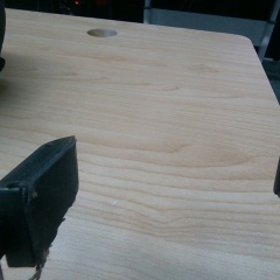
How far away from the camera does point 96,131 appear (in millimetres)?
211

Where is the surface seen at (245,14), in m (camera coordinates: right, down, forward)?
(0.724, -0.859, 1.696)

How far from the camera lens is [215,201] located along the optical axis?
158mm

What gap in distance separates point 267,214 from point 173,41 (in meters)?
0.33

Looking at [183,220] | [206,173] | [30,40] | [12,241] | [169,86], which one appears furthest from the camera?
[30,40]

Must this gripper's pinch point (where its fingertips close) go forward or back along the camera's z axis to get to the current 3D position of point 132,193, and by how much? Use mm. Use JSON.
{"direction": "forward", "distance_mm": 49}

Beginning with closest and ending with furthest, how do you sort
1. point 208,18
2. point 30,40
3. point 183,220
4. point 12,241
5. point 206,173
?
point 12,241, point 183,220, point 206,173, point 30,40, point 208,18

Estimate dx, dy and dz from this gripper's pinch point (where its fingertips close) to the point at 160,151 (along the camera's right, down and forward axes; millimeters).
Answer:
(2, 2, 83)

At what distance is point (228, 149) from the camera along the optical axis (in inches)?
7.80

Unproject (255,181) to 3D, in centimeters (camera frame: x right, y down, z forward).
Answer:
(8.1, 2.9, 17.2)

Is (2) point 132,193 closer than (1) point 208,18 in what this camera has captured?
Yes

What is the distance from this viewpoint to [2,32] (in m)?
0.21

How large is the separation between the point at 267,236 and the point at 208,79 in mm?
204

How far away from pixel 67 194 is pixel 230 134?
16.5 centimetres

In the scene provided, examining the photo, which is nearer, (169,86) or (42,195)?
(42,195)

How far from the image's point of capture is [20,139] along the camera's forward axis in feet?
0.66

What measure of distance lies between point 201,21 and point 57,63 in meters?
1.49

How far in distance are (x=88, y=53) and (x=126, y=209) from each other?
26.3 centimetres

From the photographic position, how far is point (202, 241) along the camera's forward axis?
0.447ft

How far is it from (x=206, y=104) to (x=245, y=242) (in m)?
0.15

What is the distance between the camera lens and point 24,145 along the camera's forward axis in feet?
0.64

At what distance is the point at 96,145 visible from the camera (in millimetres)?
197

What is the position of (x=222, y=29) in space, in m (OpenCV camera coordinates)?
(0.519, -0.694, 1.567)

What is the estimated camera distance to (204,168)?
181mm

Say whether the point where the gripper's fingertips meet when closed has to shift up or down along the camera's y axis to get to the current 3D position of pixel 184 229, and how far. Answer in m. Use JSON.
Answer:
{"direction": "down", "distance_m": 0.044}

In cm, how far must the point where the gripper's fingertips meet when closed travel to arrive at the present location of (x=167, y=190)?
5.8

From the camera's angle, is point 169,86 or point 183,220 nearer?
point 183,220
